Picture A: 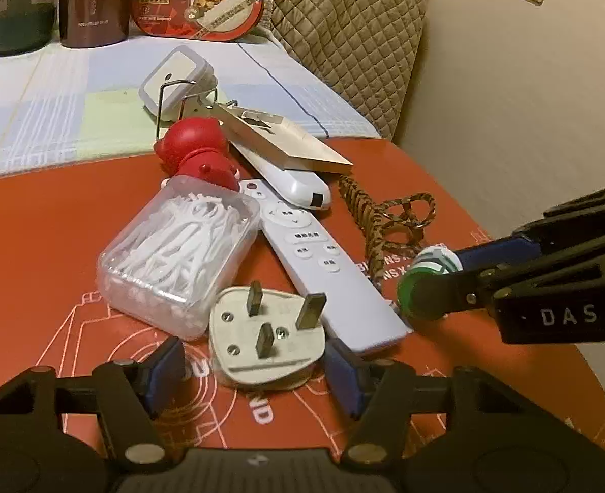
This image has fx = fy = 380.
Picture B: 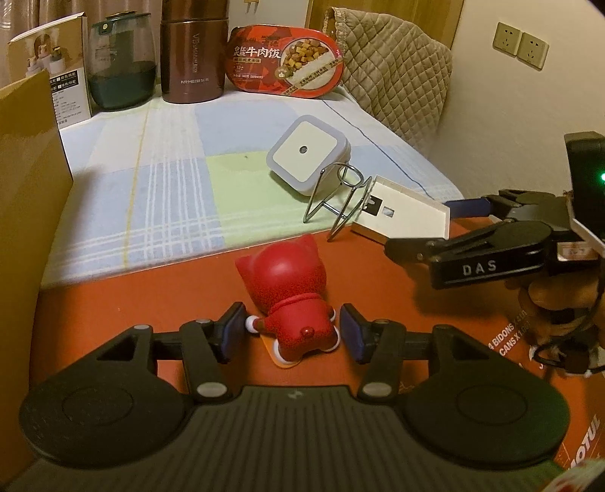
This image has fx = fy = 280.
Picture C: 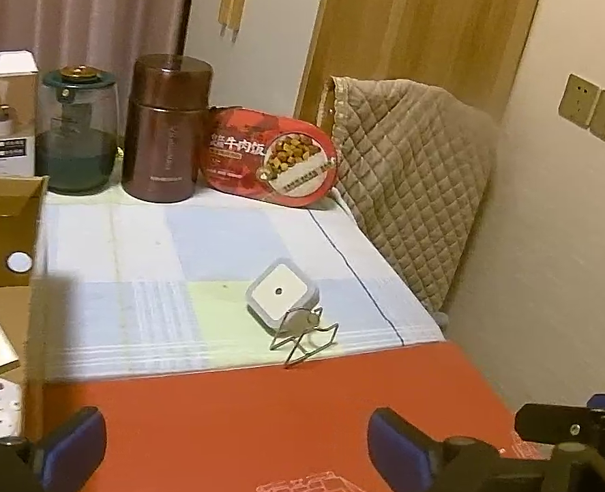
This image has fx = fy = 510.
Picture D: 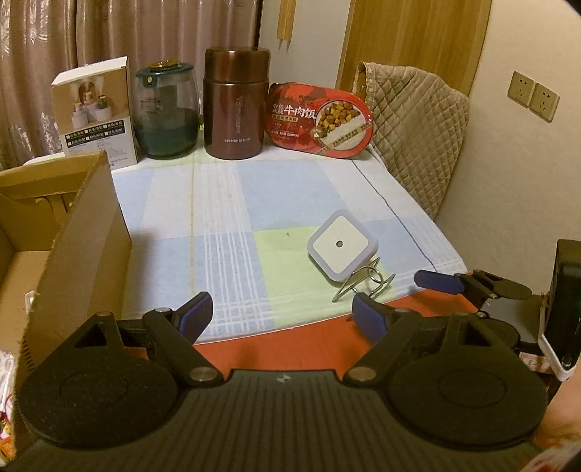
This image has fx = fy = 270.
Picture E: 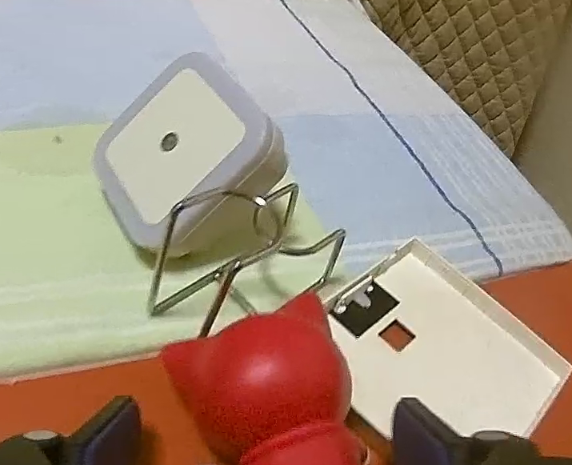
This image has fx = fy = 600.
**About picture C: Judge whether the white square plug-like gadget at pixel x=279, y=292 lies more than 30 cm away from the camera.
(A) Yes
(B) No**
(A) Yes

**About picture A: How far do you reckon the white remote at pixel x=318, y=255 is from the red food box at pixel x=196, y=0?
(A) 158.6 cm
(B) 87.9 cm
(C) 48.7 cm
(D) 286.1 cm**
(C) 48.7 cm

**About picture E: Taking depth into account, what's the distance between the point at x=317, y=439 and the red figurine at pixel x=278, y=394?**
1.6 cm

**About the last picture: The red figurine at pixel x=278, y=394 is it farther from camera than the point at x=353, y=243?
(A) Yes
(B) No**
(B) No

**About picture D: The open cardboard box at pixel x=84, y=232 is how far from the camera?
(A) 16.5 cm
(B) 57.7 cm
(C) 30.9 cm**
(A) 16.5 cm

